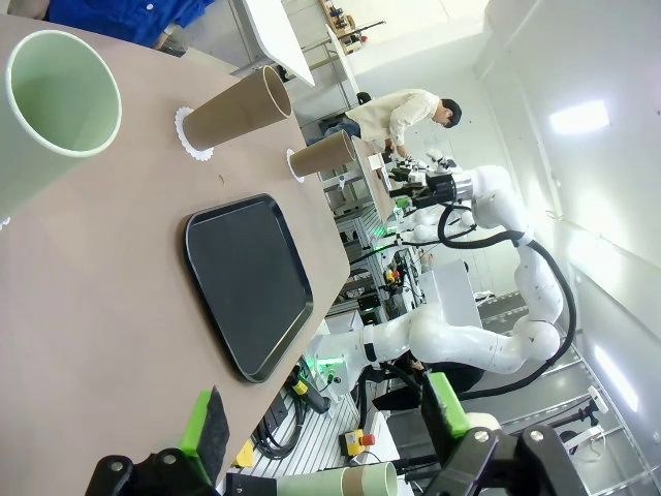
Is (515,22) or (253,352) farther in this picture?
(515,22)

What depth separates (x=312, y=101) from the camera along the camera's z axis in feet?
13.303

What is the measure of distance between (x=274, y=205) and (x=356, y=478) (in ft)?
1.885

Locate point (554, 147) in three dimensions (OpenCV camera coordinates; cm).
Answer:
(242.6, -112.1, 343.0)

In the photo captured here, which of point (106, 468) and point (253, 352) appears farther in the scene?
point (253, 352)

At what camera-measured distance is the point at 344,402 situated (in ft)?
3.884

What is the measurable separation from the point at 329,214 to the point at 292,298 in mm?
484

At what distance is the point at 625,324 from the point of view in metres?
2.821

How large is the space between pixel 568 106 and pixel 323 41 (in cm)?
259.3

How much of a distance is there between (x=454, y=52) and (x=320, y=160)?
3.882 meters

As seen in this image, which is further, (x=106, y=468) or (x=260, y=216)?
(x=260, y=216)

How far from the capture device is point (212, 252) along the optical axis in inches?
20.49

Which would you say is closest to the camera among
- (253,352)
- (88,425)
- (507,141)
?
(88,425)

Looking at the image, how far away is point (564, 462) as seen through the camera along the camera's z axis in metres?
0.068

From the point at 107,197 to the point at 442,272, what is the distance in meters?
2.516

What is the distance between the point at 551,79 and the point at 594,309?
253.9 cm

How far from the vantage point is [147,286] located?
384mm

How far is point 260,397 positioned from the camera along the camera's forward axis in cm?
52.3

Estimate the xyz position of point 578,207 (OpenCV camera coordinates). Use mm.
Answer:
(2598, -458, 3279)

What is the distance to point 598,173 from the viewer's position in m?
2.729

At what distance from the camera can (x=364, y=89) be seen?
13.920 feet

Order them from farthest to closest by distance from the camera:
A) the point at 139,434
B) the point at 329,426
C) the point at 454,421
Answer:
1. the point at 329,426
2. the point at 139,434
3. the point at 454,421

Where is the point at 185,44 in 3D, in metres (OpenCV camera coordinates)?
(-0.698, -1.000, 1.535)
